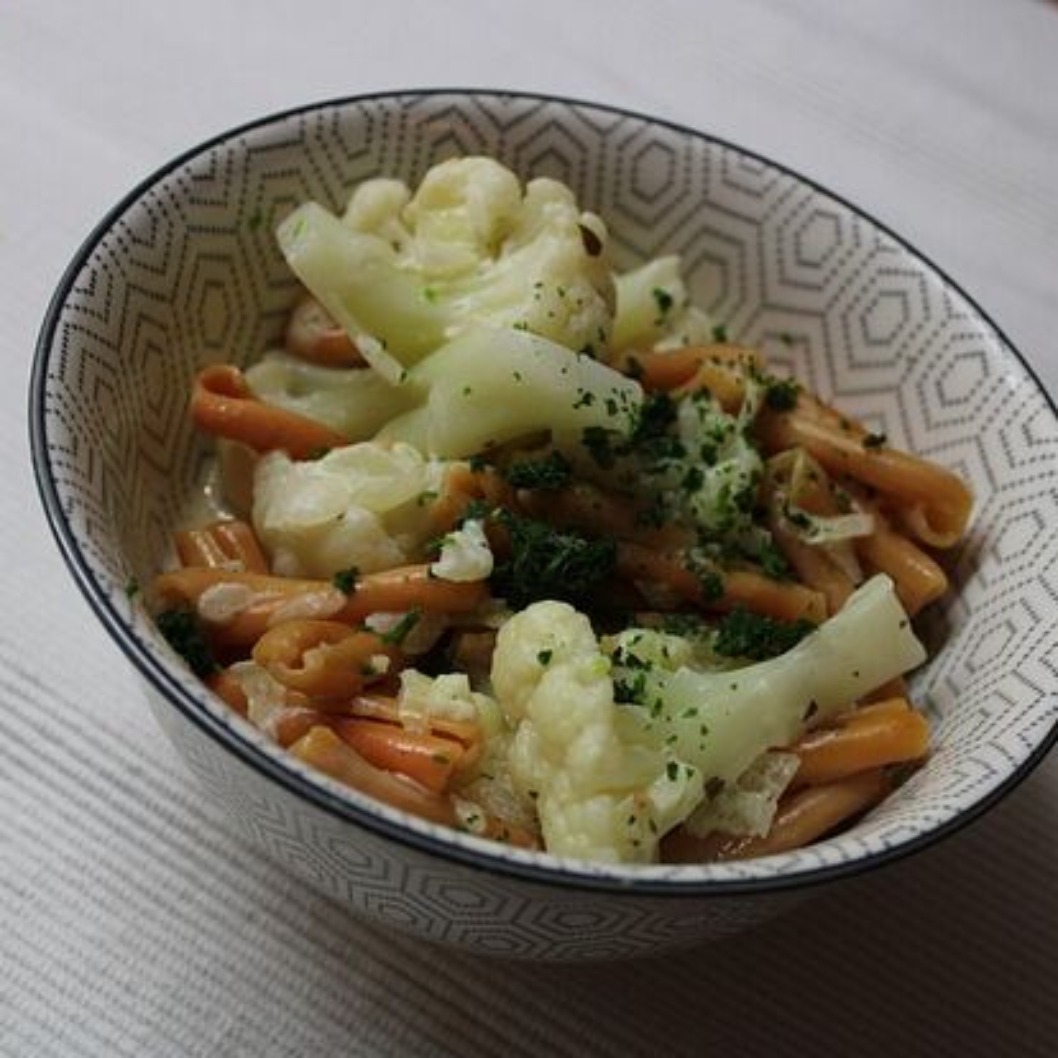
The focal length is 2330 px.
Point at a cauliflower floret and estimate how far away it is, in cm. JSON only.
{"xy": [678, 719], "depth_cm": 30.8}
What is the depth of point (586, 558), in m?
0.321
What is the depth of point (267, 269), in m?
0.355
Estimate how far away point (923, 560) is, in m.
0.342
